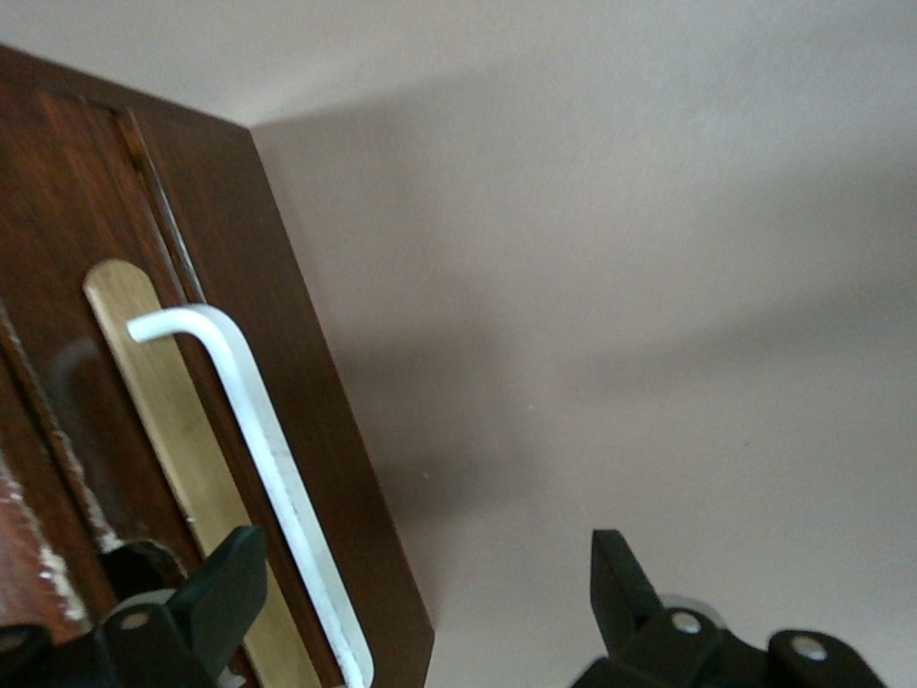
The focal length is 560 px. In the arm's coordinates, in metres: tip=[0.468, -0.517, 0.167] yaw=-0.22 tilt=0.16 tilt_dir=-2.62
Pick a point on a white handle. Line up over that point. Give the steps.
White handle: pixel (208, 323)
Going straight down, the gripper lands at: (481, 395)
Gap right in the image: about -0.074 m
Gap up in the image: about 0.068 m
Image right, in the arm's axes = (cos(yaw), sin(yaw)) = (cos(-0.22), sin(-0.22)) = (0.976, -0.218)
Image up, in the arm's axes = (-sin(yaw), cos(yaw)) = (0.218, 0.976)
Move = gap right * image right + gap up * image up = -0.074 * (0.976, -0.218) + 0.068 * (0.218, 0.976) = (-0.057, 0.082) m
Target = tip + move = (0.468, -0.517) + (-0.057, 0.082) = (0.411, -0.435) m
Length of the move = sqrt((-0.057)^2 + 0.082^2) = 0.100 m
Already lined up (within 0.02 m)? 0.100 >= 0.02, so no
